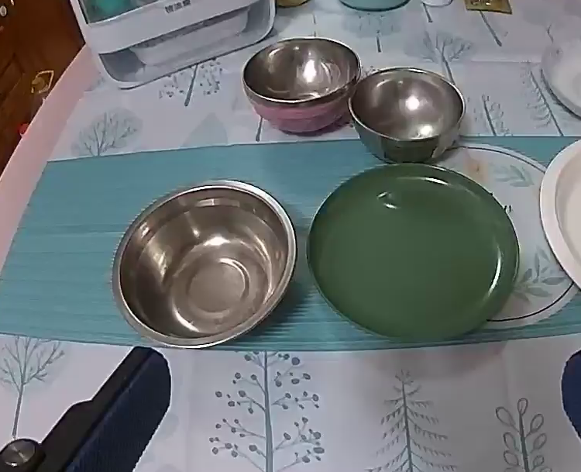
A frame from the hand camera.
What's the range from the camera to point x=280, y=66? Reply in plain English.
The estimated depth of point x=280, y=66 from the camera is 488 millimeters.

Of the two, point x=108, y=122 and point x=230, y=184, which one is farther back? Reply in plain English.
Out of point x=108, y=122 and point x=230, y=184, the one further from the camera is point x=108, y=122.

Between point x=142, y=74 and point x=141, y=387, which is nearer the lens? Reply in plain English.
Between point x=141, y=387 and point x=142, y=74, the one that comes first in depth is point x=141, y=387.

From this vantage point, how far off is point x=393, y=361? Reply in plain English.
Measured from the camera, point x=393, y=361 is 343 millimeters away.

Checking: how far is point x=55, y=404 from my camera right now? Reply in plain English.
The distance between the lens and point x=55, y=404 is 357 millimeters.

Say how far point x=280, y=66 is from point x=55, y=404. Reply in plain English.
The distance from point x=280, y=66 to point x=55, y=404 is 399 millimeters.

